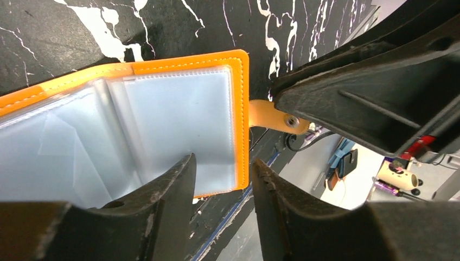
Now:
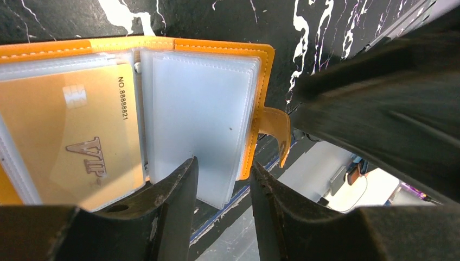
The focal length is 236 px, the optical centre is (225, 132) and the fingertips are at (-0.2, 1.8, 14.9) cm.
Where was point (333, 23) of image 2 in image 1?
[298, 41]
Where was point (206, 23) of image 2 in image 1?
[191, 49]
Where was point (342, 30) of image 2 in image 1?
[306, 47]
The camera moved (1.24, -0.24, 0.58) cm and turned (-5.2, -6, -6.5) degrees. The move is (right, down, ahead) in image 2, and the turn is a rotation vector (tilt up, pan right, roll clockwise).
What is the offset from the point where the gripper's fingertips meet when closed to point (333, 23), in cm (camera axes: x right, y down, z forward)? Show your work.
Match in image 1: (298, 41)
Lens distortion: small
Without the rotation = (298, 41) rotated by (5.2, 6, 6.5) degrees = (342, 22)
Disparity in x = 342 - 333 = 9 px, too small to triangulate
Depth by eye ≈ 25.3 cm
Right of the camera ≈ 11.7 cm
Down from the camera ≈ -11.9 cm
Offset = (right, down, depth) - fingertips = (11.7, -11.9, 25.3) - (-0.2, 1.8, 14.9) = (11.9, -13.7, 10.4) cm
Would the fingertips close on that exact spot? no
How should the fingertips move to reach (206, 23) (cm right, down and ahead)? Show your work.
Match in image 1: (191, 49)
Lens distortion: small
Without the rotation = (191, 49) rotated by (5.2, 6, 6.5) degrees = (226, 23)
Disparity in x = 226 - 206 = 20 px
Pixels from centre = 226 - 225 = 1 px
Depth = (focal length · move right - pixels from centre · move ahead) / disparity = (236 · 1.24 - 1 · 0.58) / 20 = (292.64 - 0.58) / 20 = 292.06 / 20 = 14.6 cm
Right of the camera = (x - centre x) · depth / focal length = (206 - 225) · 14.6 / 236 = -1.2 cm
Down from the camera = (y - centre y) · depth / focal length = (23 - 132) · 14.6 / 236 = -6.7 cm
Offset = (right, down, depth) - fingertips = (-1.2, -6.7, 14.6) - (-0.2, 1.8, 14.9) = (-1.0, -8.5, -0.3) cm
Would the fingertips close on that exact spot? no
